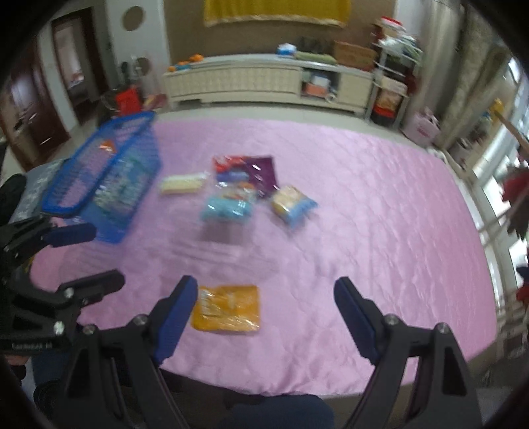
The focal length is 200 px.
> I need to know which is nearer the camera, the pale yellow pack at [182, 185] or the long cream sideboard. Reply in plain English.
The pale yellow pack is nearer.
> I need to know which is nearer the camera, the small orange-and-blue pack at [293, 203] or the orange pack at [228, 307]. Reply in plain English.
The orange pack is nearer.
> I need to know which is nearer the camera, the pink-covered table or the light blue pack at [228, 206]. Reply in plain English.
The light blue pack is nearer.
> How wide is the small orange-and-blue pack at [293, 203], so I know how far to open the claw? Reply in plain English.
Looks like 2.3 inches.
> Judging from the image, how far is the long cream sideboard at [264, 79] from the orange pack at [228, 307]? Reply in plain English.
My estimate is 62.0 inches.
